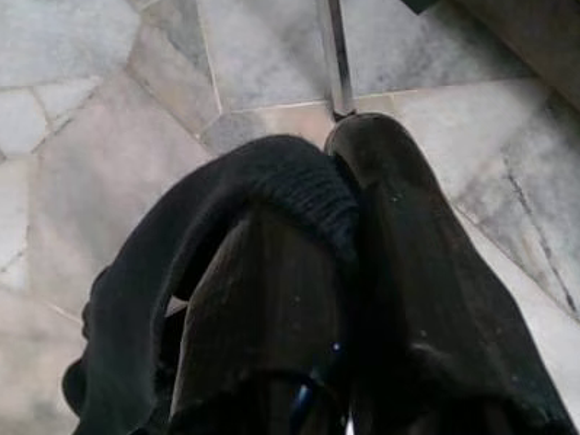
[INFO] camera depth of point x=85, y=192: 71.8 centimetres
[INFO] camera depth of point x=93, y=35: 79.2 centimetres
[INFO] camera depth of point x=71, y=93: 75.9 centimetres
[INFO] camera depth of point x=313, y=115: 81.6 centimetres
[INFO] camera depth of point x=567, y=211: 85.2 centimetres
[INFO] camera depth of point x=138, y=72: 78.7 centimetres
